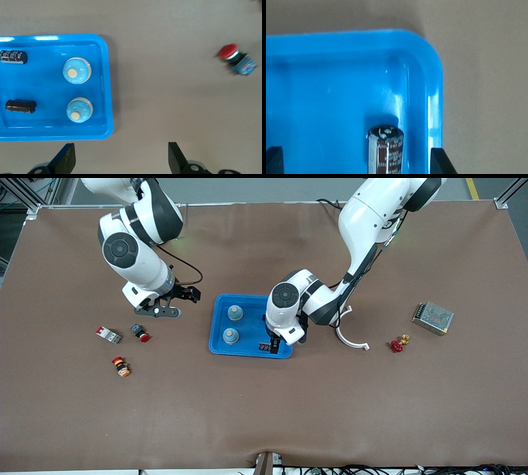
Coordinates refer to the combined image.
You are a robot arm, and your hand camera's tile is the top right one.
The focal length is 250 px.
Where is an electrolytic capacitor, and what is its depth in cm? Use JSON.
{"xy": [386, 157], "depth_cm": 19.5}
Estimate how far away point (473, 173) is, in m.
0.24
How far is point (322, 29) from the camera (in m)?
0.21
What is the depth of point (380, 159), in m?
0.20
